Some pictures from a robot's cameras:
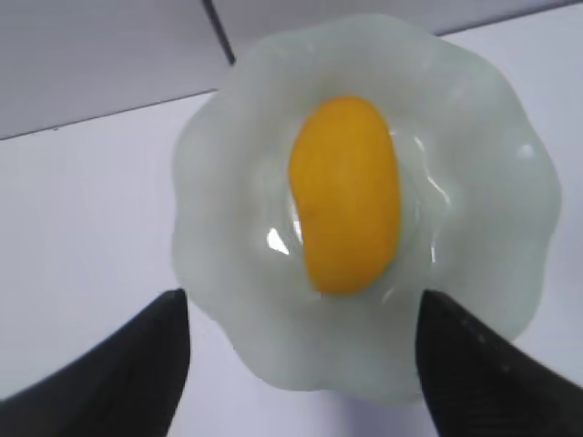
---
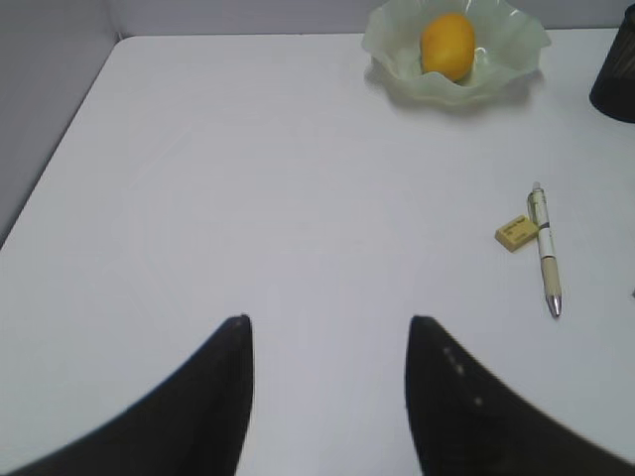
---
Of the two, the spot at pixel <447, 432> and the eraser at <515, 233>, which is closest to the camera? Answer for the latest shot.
The spot at pixel <447, 432>
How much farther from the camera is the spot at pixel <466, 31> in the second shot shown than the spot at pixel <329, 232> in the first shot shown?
0.334 meters
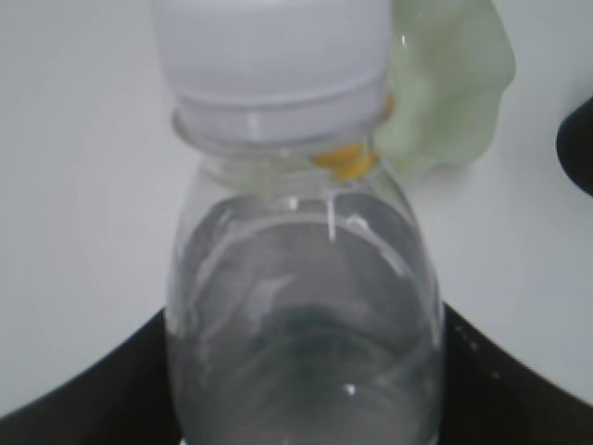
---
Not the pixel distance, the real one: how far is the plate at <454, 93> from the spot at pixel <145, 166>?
0.223 meters
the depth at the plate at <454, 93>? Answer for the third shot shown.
0.324 meters
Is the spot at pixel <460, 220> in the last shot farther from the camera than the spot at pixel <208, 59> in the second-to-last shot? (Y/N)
N
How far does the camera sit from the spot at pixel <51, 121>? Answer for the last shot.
0.326 meters
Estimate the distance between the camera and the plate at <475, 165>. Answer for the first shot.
0.269 meters
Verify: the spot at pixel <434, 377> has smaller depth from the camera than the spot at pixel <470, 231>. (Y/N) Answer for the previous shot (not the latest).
Y
